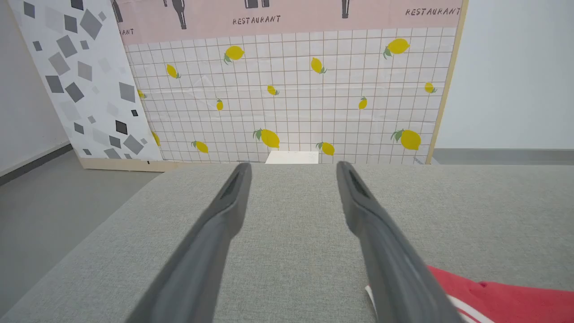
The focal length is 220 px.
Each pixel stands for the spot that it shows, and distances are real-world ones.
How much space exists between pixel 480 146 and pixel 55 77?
204.6cm

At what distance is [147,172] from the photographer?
117.1 centimetres

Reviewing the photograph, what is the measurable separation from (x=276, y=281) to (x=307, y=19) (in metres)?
0.79

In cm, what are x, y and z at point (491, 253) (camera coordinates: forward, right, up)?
(23.2, 23.0, -11.2)

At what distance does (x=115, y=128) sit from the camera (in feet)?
3.45

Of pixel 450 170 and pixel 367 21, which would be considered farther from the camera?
pixel 367 21

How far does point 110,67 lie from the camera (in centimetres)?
89.4

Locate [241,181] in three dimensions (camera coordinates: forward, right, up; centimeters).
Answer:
(9.2, -1.9, -1.2)

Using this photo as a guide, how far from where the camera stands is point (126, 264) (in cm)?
26.2

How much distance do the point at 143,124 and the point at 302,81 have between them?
2.534ft

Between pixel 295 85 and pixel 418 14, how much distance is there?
46.4 cm

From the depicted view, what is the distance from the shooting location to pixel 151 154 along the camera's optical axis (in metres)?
1.10

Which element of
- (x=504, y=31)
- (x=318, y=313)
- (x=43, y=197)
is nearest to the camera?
(x=318, y=313)

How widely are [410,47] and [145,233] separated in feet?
2.95

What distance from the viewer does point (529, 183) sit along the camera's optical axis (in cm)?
34.6

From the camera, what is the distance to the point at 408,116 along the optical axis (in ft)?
2.77

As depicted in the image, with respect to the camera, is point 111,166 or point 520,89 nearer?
point 520,89

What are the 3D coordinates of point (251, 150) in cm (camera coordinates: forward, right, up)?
(100.8, -16.0, 1.4)

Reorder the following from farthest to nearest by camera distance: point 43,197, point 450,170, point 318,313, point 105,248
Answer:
point 43,197 > point 450,170 > point 105,248 > point 318,313

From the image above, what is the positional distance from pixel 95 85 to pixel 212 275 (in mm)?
1260

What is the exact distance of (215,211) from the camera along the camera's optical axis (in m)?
0.08

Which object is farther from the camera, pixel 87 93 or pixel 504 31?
pixel 87 93

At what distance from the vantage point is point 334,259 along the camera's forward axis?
0.798 ft
